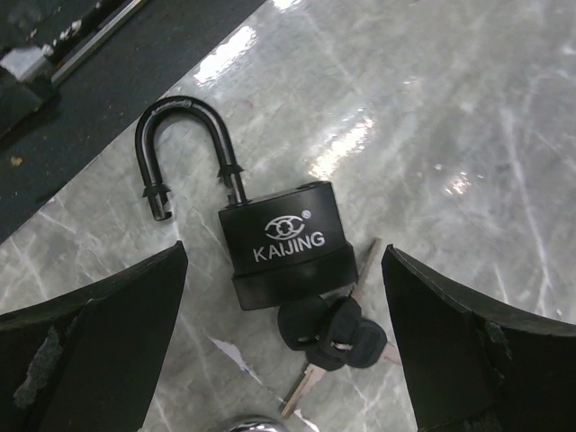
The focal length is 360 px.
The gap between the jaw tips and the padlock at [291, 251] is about 0.7 centimetres.
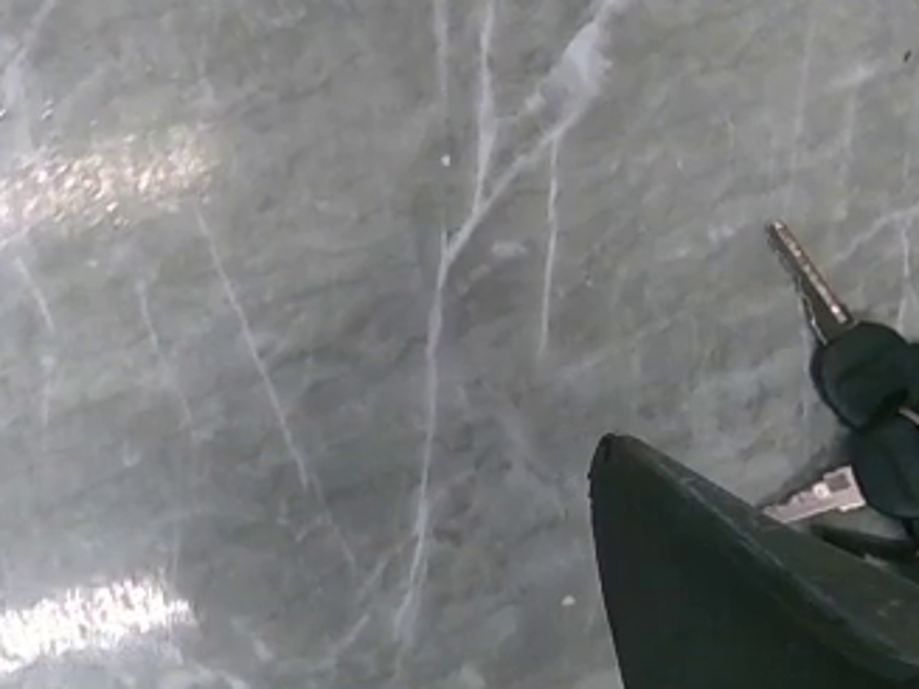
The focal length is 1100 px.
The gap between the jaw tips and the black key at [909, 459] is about 21.2 centimetres.
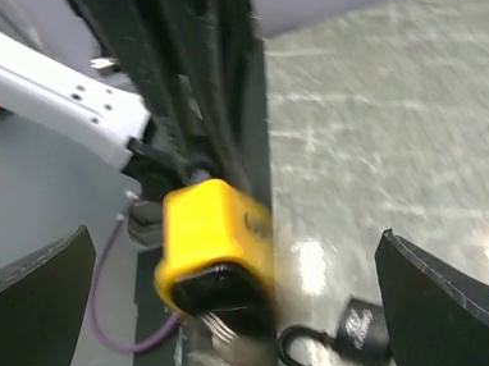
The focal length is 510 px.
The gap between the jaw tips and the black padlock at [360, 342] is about 32.0 centimetres.
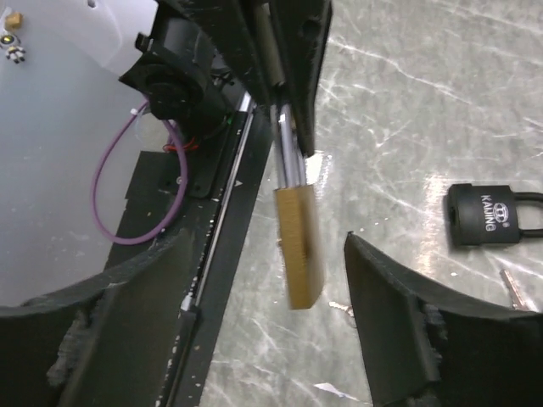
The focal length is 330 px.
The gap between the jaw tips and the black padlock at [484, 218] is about 22.4 centimetres.
